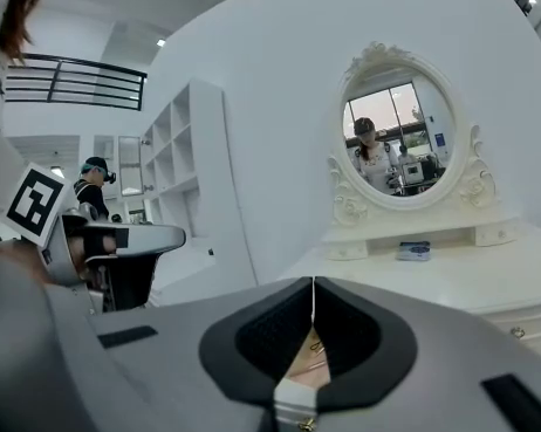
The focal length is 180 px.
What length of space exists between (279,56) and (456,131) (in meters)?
0.968

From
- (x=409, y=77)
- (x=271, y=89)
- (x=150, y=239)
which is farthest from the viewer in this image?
(x=271, y=89)

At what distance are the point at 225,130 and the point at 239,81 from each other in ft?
1.131

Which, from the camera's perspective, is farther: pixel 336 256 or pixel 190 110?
pixel 190 110

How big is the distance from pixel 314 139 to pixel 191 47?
1814mm

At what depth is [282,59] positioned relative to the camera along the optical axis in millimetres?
757

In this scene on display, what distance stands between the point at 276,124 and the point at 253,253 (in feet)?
2.688

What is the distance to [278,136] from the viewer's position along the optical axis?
2.904 ft

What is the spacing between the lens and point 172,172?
1468 millimetres

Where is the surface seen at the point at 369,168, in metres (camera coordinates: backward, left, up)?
(-0.629, -0.401, 0.192)

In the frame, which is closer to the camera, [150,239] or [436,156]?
[150,239]

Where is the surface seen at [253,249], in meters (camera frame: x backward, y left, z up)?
(-1.201, 0.114, -0.225)

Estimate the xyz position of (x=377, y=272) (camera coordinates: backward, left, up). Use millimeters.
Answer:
(-481, -322, -186)

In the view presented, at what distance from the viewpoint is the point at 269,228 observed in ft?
3.492

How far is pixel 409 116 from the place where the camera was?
1.586ft

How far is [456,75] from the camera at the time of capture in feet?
0.984

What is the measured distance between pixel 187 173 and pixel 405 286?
4.279 feet

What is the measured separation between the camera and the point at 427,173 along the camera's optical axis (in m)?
0.490

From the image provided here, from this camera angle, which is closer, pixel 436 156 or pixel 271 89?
pixel 436 156

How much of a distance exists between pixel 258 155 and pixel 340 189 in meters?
0.537

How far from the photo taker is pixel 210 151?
3.436ft

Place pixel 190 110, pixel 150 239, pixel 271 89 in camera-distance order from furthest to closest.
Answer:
pixel 190 110 → pixel 271 89 → pixel 150 239

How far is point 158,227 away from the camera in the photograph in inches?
7.26
